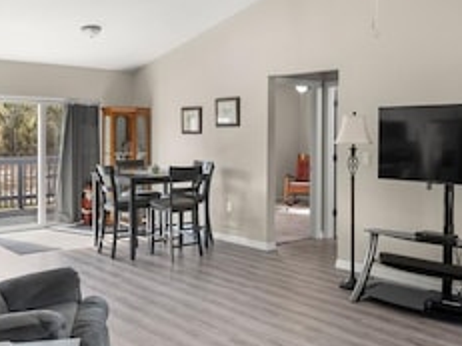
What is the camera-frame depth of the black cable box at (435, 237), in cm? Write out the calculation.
Opposite edges: (412, 234), (458, 239)
Actual size across the line of sight ≈ 35.9 cm
Size in pixels = √((458 − 412)² + (239 − 234)²) = 46 px
Focal length ≈ 580 px
Depth = focal length × actual size ÷ size in pixels = 580 × 35.9 ÷ 46 = 452.7 cm
